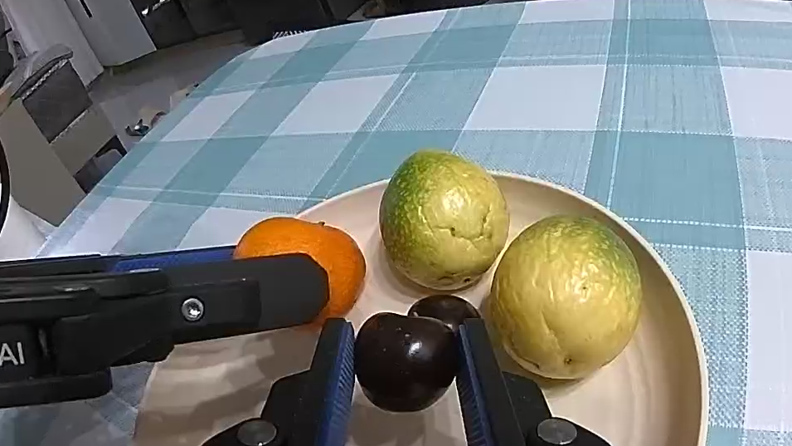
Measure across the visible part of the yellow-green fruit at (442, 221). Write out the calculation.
Actual span ~ 5.1 cm
Opposite edges: (411, 284), (472, 162)
Apparent span = sqrt((472 - 411)**2 + (284 - 162)**2) = 136 px
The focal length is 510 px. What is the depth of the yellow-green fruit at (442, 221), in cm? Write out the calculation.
Distance from the camera = focal length * actual span / apparent span = 510 * 5.1 / 136 = 19.1 cm
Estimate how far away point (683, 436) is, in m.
0.117
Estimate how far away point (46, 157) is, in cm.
103.6
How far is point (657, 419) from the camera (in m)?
0.133
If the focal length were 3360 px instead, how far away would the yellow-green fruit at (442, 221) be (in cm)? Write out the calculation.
Distance from the camera = focal length * actual span / apparent span = 3360 * 5.1 / 136 = 126.0 cm
